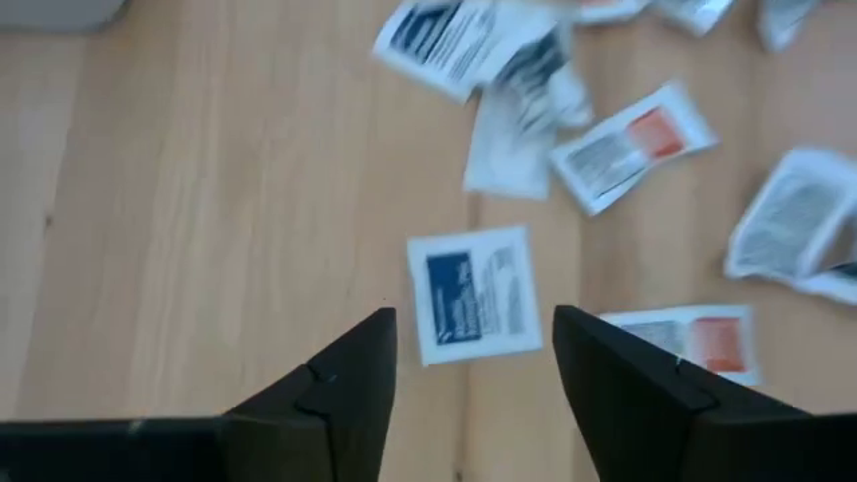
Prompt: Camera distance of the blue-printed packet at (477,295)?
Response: 17.7 centimeters

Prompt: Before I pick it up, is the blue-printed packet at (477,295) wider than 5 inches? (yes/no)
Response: no

